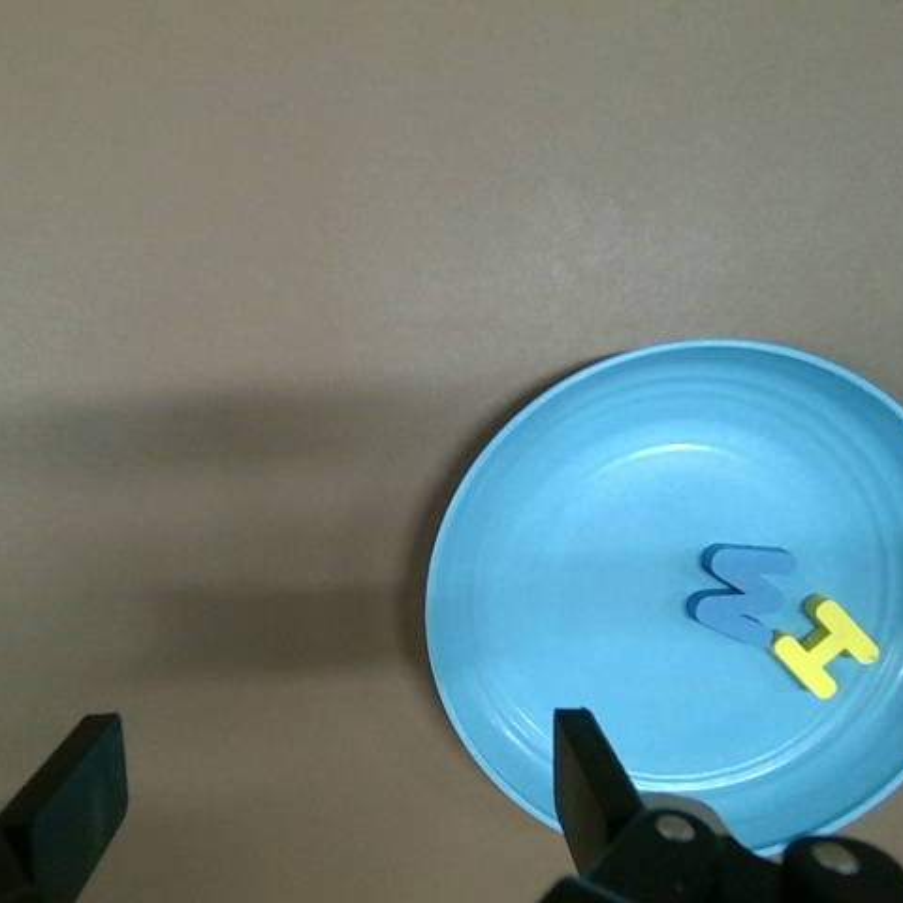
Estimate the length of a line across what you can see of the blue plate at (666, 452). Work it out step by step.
Real size: about 17.5 cm
Edges: (681, 795), (738, 342)
Size in pixels = sqrt((738 - 681)^2 + (795 - 342)^2) = 457 px
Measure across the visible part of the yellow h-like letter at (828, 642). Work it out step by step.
Real size: about 3.0 cm
Edges: (794, 676), (852, 619)
Size in pixels = sqrt((852 - 794)^2 + (676 - 619)^2) = 81 px
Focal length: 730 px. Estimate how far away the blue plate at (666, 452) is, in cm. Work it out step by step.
Distance = focal length * real size / size in pixels = 730 * 17.5 / 457 = 28.0 cm
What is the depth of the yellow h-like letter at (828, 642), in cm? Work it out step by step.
Distance = focal length * real size / size in pixels = 730 * 3.0 / 81 = 27.0 cm
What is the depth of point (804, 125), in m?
0.261
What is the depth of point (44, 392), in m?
0.287
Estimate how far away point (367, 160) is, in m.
0.271
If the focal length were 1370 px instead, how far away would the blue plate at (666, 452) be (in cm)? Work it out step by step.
Distance = focal length * real size / size in pixels = 1370 * 17.5 / 457 = 52.5 cm
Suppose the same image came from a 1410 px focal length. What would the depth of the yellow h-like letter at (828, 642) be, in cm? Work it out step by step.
Distance = focal length * real size / size in pixels = 1410 * 3.0 / 81 = 52.2 cm
